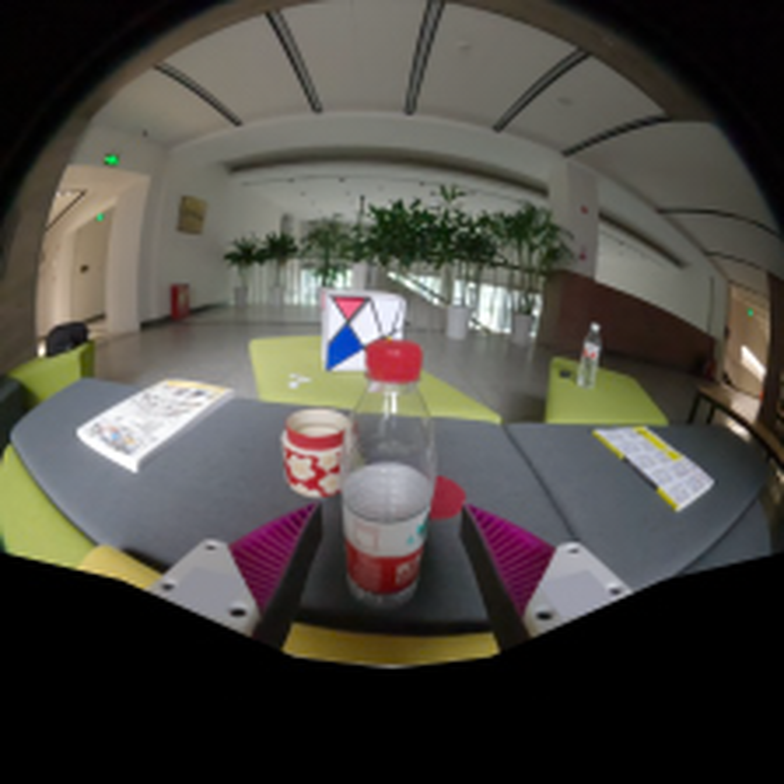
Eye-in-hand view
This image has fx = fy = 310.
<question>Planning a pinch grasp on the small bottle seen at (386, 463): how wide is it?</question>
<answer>The physical width of the small bottle seen at (386, 463) comes out to 0.060 m.</answer>
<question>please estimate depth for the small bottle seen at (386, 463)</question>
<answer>The picture puts the small bottle seen at (386, 463) at a depth of 0.176 m.</answer>
